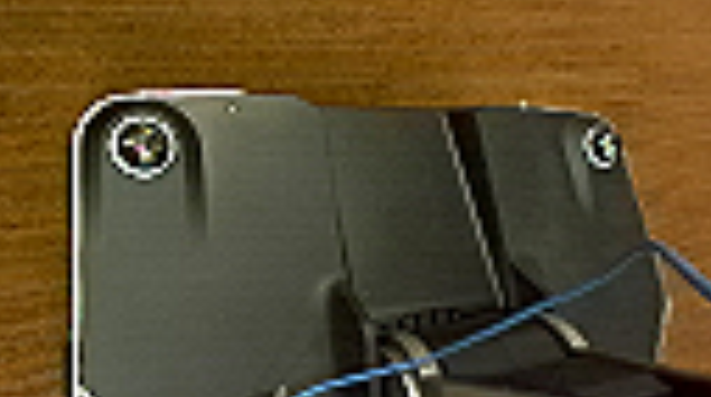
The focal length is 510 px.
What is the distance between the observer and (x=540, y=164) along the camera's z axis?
1.994 ft

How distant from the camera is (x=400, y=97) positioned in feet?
2.542

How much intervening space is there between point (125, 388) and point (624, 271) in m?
0.545

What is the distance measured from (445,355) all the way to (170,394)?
220 millimetres

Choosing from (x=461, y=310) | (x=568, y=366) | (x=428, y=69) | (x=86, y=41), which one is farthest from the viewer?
(x=428, y=69)

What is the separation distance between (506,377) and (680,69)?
0.948m

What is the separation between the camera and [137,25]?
754mm

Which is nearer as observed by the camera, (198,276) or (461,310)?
(198,276)

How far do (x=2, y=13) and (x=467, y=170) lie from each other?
661 millimetres

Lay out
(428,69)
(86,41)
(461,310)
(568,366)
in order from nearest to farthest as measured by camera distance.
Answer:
(568,366) < (461,310) < (86,41) < (428,69)

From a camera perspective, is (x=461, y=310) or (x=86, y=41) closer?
(x=461, y=310)

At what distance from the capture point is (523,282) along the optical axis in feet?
1.809

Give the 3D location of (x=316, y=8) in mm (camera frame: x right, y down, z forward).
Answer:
(-66, -320, 850)

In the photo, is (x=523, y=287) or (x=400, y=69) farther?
(x=400, y=69)

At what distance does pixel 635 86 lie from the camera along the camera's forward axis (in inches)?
41.26

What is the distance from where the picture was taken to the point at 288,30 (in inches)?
32.60

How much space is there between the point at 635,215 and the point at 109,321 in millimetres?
610

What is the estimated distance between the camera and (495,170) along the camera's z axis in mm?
580

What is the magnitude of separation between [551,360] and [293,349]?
217 millimetres

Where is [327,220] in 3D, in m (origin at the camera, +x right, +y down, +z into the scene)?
(-0.027, 0.021, 0.485)

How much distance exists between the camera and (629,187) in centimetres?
65.5

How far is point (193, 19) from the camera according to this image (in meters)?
0.781

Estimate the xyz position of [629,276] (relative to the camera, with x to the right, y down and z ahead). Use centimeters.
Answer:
(33.2, 9.5, 61.7)
